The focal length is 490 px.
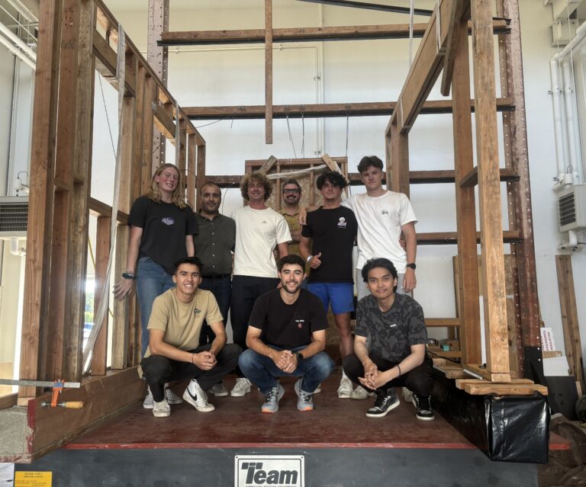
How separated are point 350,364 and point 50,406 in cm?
161

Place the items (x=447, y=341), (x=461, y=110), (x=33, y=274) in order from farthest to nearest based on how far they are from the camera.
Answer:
(x=447, y=341) → (x=461, y=110) → (x=33, y=274)

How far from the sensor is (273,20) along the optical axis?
719 cm

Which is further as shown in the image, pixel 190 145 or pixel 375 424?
pixel 190 145

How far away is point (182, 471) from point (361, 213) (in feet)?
6.82

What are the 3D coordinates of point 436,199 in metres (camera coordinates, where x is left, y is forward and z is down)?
(-1.97, 6.67, -0.61)

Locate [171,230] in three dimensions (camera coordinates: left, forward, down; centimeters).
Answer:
(80, 320, -9)

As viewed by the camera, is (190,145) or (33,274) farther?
(190,145)

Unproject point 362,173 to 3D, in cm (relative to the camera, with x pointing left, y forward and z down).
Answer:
(-51, 353, -51)

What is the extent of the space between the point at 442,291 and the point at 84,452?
5.22m

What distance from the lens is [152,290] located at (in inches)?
121

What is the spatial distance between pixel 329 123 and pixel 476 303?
456 cm

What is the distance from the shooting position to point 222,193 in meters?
6.73

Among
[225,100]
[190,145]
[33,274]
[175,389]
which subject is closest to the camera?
[33,274]

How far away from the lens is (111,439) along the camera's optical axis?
91.9 inches

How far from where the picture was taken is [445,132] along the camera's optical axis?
22.3ft

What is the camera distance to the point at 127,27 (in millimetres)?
7402

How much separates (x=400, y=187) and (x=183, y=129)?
85.0 inches

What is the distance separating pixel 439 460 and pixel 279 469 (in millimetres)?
740

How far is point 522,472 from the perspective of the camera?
7.27ft

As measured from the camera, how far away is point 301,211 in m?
3.65

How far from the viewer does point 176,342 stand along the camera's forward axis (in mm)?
2979

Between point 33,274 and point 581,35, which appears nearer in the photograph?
point 33,274
